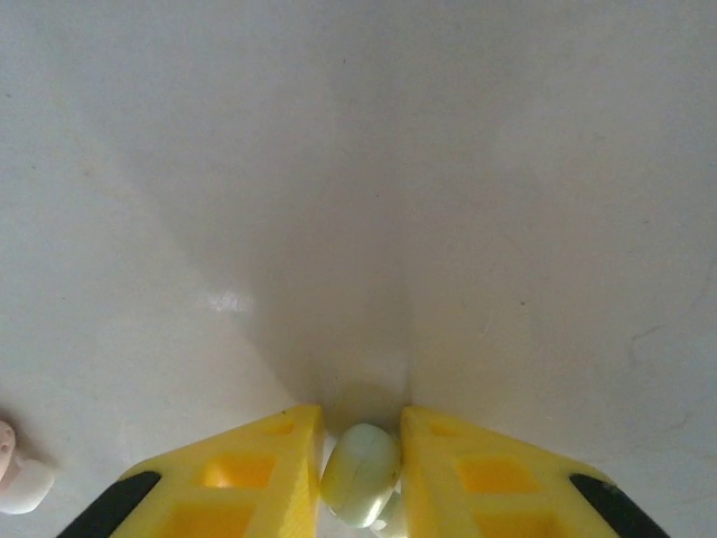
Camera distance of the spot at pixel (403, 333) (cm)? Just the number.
8.0
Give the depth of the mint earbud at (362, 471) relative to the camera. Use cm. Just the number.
8.3
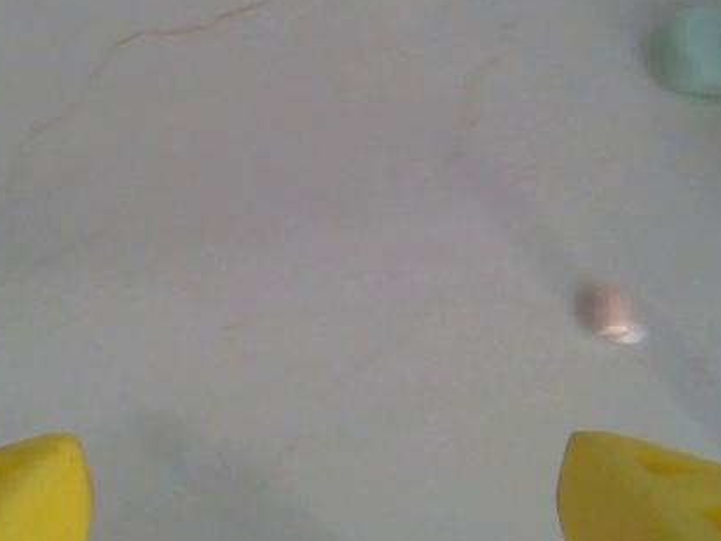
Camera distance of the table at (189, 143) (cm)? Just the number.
27.5
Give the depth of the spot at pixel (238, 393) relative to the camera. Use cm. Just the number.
25.9
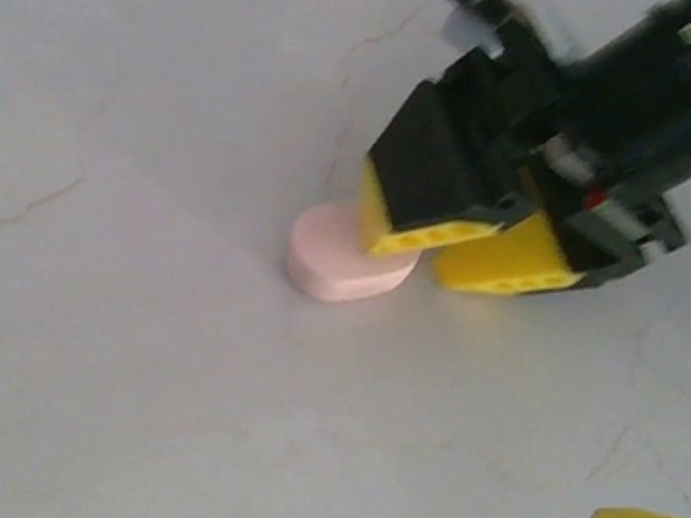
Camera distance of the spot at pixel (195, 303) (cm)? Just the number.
31.8
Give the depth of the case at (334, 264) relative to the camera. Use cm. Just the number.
31.7
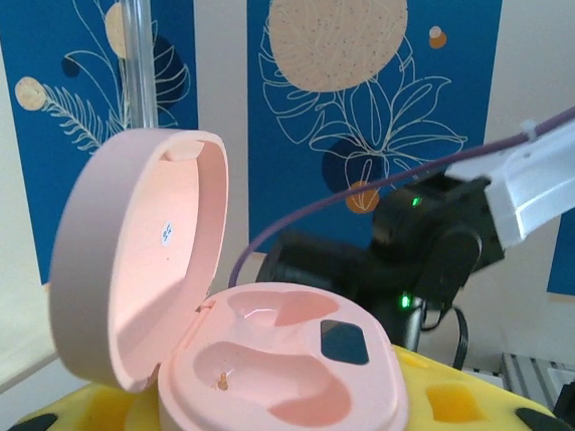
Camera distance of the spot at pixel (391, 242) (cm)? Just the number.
26.6
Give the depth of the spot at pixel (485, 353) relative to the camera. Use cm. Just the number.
70.8
